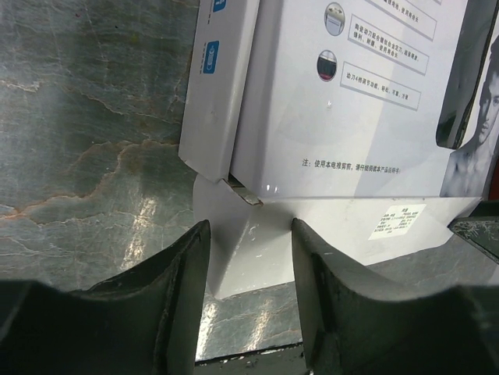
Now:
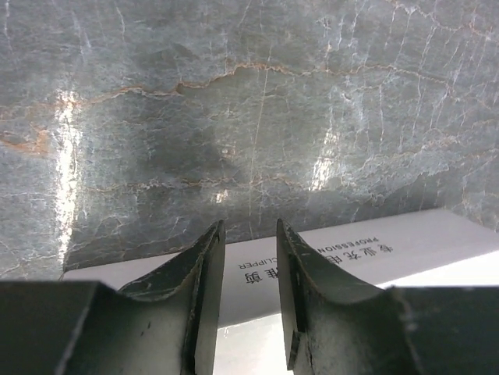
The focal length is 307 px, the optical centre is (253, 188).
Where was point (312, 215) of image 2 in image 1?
out of view
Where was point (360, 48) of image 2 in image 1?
out of view
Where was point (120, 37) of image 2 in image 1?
out of view
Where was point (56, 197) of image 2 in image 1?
out of view
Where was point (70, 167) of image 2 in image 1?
out of view
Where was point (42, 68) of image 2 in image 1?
out of view
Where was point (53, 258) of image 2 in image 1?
out of view
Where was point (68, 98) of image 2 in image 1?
out of view
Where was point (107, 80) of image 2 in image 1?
out of view
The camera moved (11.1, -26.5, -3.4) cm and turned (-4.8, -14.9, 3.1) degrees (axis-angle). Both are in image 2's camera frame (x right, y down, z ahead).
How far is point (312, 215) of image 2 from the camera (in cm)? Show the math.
In image 1: out of view, so can't triangulate
Depth ~ 20.1 cm
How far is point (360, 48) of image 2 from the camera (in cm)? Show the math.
In image 1: out of view, so can't triangulate
Depth ~ 16.9 cm
